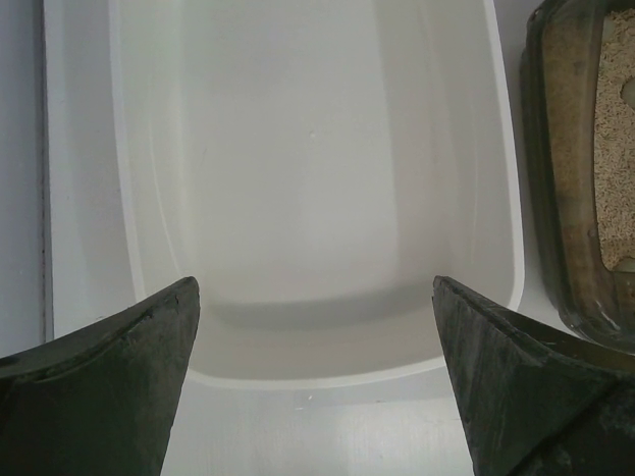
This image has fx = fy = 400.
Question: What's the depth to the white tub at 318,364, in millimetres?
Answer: Around 348 millimetres

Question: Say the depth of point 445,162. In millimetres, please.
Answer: Around 416 millimetres

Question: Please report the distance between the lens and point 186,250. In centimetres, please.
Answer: Around 41.5 centimetres

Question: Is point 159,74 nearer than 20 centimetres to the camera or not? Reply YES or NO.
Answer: NO

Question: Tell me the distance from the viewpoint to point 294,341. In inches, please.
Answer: Around 15.7 inches

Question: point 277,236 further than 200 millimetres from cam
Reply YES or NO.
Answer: YES

